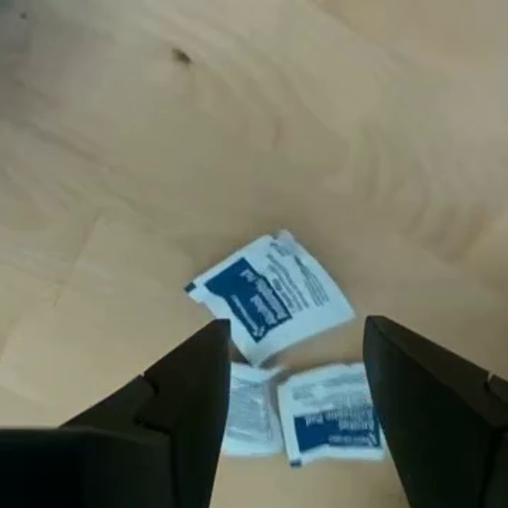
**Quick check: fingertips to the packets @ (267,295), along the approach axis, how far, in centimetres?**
6.2 cm

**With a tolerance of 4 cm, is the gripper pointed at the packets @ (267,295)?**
Yep

